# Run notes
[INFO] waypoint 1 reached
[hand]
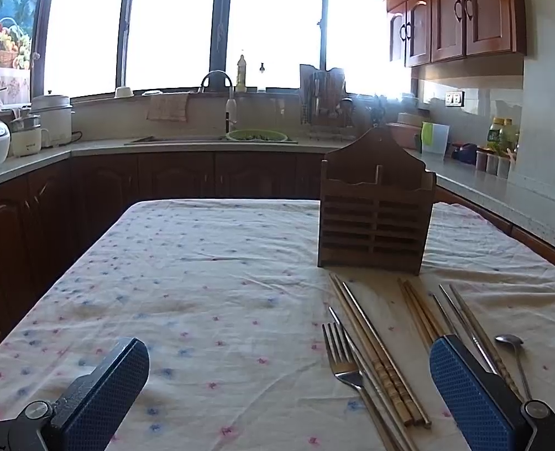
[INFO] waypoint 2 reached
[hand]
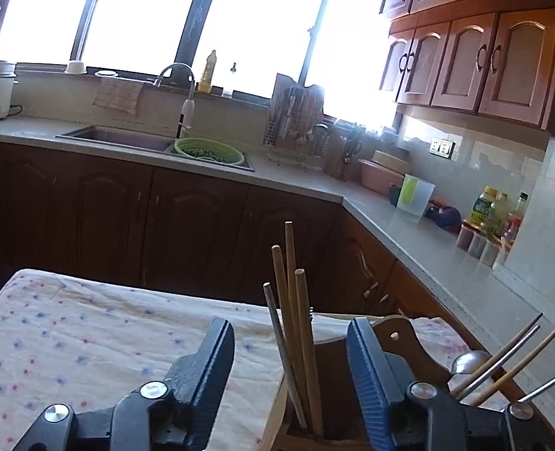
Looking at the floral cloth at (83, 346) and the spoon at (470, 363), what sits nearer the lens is the spoon.
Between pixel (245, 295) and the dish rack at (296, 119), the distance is 81 cm.
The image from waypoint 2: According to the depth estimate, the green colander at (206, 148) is 139 cm from the camera.
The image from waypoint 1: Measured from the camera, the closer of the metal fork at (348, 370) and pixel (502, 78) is the metal fork at (348, 370).
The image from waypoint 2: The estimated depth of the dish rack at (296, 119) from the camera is 150 cm.
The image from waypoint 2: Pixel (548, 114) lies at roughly 67 cm from the camera.
